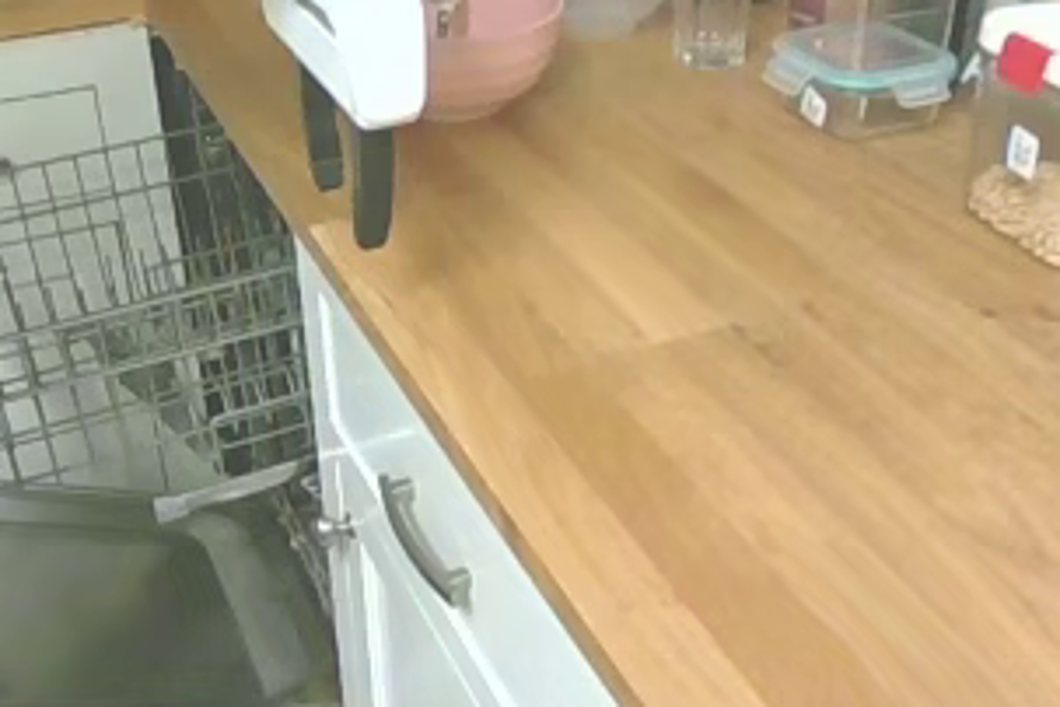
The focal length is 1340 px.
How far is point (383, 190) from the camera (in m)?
0.801
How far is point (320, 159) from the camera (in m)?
0.877
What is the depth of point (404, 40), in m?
0.716
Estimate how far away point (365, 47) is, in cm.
70.8
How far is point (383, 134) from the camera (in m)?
0.777
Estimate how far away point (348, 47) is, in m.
0.706
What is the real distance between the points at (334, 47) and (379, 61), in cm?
4.4
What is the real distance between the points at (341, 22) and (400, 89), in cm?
4.8
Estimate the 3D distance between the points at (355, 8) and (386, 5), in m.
0.017
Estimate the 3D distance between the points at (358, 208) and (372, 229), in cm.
2.0
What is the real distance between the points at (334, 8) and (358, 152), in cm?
10.1
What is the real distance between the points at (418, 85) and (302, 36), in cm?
11.2
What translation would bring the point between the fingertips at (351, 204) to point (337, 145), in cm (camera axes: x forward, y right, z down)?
2.2, -1.3, -4.0
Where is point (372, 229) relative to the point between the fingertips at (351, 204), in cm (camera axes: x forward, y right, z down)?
-4.1, 1.9, 1.7
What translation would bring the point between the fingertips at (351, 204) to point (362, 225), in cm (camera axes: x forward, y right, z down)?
-4.6, 1.4, 1.5
